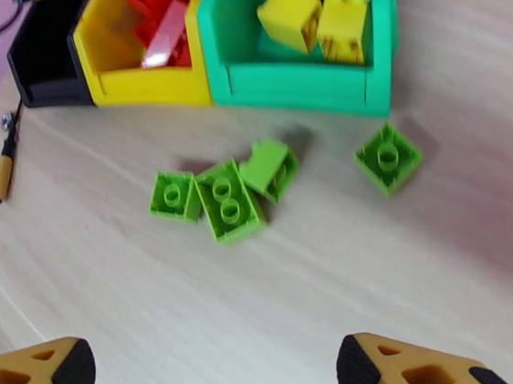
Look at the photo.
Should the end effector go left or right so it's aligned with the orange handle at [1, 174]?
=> left
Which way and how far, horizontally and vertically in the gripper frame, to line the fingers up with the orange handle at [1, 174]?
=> left: 242 millimetres, down: 102 millimetres
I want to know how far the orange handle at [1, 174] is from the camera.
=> 393 millimetres
